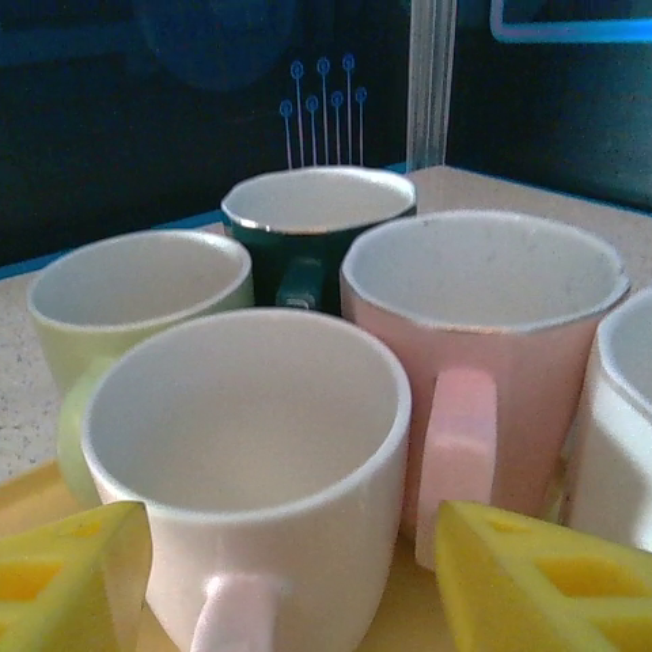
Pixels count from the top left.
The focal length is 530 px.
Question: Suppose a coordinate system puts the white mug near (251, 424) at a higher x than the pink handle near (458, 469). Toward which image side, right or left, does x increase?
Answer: left

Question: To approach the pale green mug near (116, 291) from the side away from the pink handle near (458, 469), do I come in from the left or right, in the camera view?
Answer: left

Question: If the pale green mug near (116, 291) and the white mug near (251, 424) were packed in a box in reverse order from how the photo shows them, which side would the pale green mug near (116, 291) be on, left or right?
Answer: right

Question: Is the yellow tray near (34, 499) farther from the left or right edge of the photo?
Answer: right

